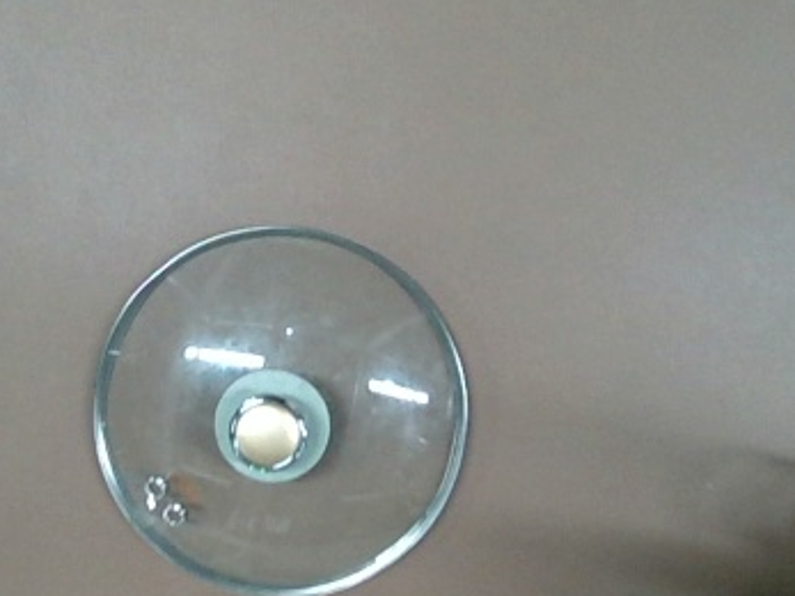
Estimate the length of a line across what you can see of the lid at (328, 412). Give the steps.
True size: about 24.1 cm
Opposite edges: (95, 412), (466, 412)
Size in pixels = 466 - 95 = 371 px
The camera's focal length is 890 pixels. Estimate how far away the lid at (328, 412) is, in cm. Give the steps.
Distance from the camera = focal length * true size / size in pixels = 890 * 24.1 / 371 = 57.8 cm
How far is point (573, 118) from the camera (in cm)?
54.1
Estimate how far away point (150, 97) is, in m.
0.56
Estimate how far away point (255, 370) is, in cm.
57.4
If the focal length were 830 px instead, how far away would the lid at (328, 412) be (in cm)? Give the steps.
Distance from the camera = focal length * true size / size in pixels = 830 * 24.1 / 371 = 53.9 cm
